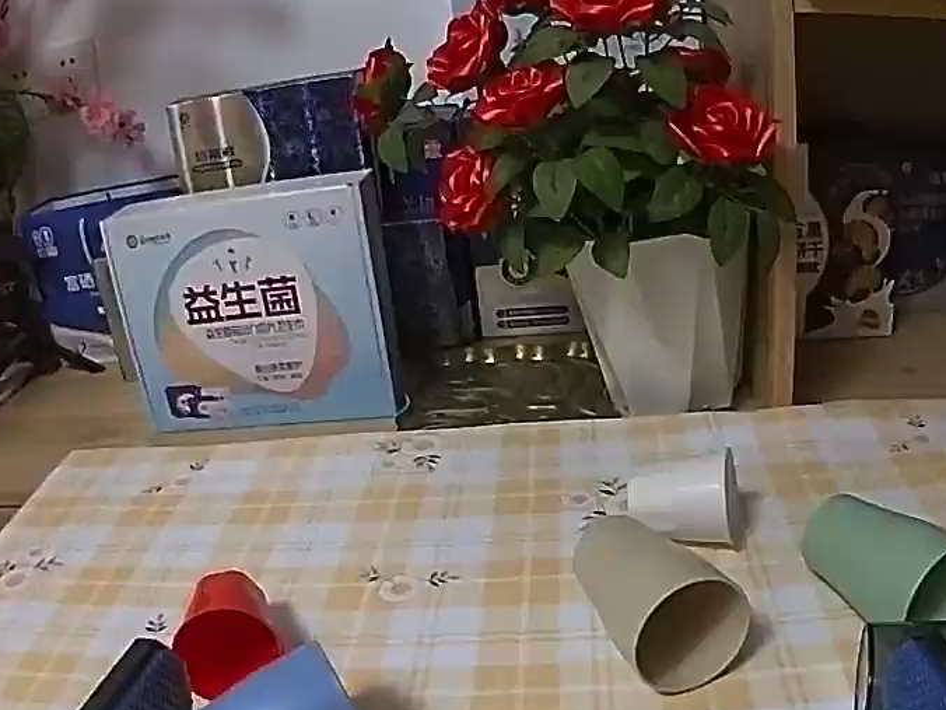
Q: Would the green cup seen at 890,565 have to move leftward in the image to sit directly above or below the white cup seen at 689,502? Format: JSON
A: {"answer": "yes"}
Q: In a horizontally flipped copy of this image, which side of the green cup seen at 890,565 would the red cup seen at 223,640 be on, right or left? Format: JSON
A: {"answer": "right"}
Q: Taking min over x of the image's centre point and the beige cup seen at 634,597, which would be picked, the centre or the object? Format: JSON
A: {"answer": "the centre"}
Q: Suppose the frame gets spun around a half turn. Would the beige cup seen at 634,597 then be to the right or left of the red cup seen at 223,640? Format: JSON
A: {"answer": "left"}
Q: Trimming the image upward from its lower edge, which of the white cup seen at 689,502 or the red cup seen at 223,640 is the first to be trimmed off? Format: JSON
A: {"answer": "the red cup"}
Q: Reading the image from its top edge downward, does the white cup seen at 689,502 come before the red cup seen at 223,640? Format: JSON
A: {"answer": "yes"}
